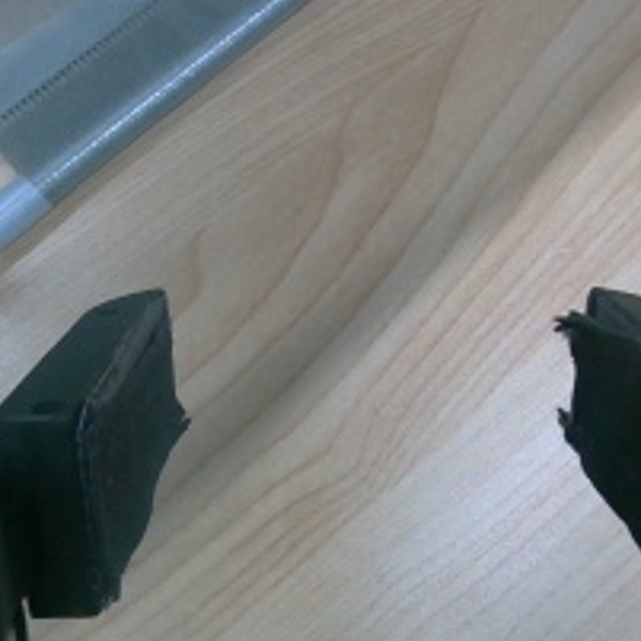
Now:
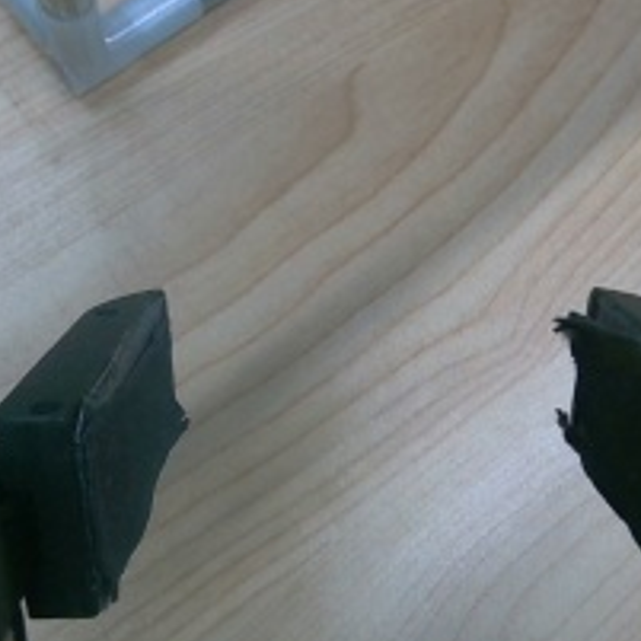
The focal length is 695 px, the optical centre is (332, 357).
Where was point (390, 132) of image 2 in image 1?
[233, 288]
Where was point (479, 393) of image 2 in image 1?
[328, 522]
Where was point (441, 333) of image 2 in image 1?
[290, 470]
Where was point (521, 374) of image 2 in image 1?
[368, 500]
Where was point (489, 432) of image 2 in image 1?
[339, 557]
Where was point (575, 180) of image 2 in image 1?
[413, 310]
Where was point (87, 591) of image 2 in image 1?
on the gripper
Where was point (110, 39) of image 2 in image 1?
out of view
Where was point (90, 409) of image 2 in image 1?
on the gripper
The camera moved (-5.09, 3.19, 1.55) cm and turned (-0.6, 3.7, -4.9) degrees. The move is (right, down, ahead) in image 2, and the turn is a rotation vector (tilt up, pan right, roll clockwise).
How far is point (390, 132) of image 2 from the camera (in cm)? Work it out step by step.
Match in image 1: (233, 288)
Lens distortion: small
Corrected for the turn = (233, 288) rotated by (0.6, -3.7, 4.9) degrees = (193, 270)
Disparity in x = 193 - 390 = -197 px
Pixels from centre = 193 - 332 = -139 px
Depth = (focal length × move right - pixels from centre × move ahead) / disparity = (695 × (-5.09) - (-139) × 1.55) / (-197) = (-3537.55 - (-215.45)) / (-197) = -3322.1 / (-197) = 16.9 cm
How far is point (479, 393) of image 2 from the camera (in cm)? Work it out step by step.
Match in image 1: (328, 522)
Lens distortion: small
Corrected for the turn = (328, 522) rotated by (0.6, -3.7, 4.9) degrees = (269, 512)
Disparity in x = 269 - 479 = -210 px
Pixels from centre = 269 - 332 = -63 px
Depth = (focal length × move right - pixels from centre × move ahead) / disparity = (695 × (-5.09) - (-63) × 1.55) / (-210) = (-3537.55 - (-97.65)) / (-210) = -3439.9 / (-210) = 16.4 cm
